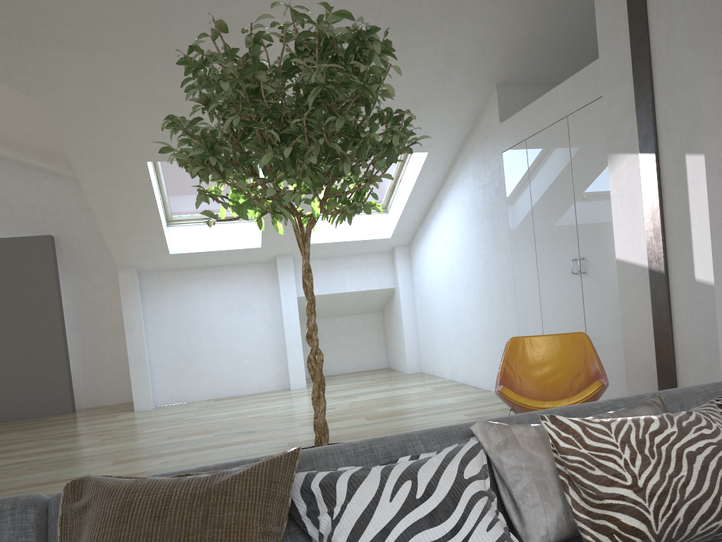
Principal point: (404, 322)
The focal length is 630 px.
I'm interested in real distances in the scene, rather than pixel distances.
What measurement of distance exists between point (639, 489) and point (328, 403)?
540cm

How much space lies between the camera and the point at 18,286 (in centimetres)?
769

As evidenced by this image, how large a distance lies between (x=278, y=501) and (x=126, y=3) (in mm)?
3911

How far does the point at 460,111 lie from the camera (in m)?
5.86

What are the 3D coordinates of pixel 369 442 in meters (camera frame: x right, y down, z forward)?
(-0.10, 0.33, 1.71)

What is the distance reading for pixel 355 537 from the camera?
138 centimetres

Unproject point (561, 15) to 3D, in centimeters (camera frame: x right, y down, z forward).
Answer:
(124, -243, 495)

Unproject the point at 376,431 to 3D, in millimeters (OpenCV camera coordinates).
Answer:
(-220, 870, 5018)

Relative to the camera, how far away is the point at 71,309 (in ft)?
26.7

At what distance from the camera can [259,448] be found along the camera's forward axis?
15.8ft

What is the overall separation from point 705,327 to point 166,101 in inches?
167

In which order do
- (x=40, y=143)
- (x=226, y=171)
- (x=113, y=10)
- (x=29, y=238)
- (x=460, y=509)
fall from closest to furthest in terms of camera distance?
(x=460, y=509) < (x=226, y=171) < (x=113, y=10) < (x=40, y=143) < (x=29, y=238)

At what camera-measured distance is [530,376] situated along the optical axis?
4.05 meters

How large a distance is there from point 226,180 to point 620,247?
2.77 metres

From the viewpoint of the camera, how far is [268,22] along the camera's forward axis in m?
4.44

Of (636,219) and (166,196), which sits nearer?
(636,219)

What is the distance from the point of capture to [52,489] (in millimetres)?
4223

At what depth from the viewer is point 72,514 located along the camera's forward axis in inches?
56.0

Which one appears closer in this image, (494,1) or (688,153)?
(688,153)

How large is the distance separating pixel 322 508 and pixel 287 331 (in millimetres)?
6599

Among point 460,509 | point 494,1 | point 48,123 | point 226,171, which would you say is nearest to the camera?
point 460,509

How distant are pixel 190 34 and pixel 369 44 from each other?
10.6 ft
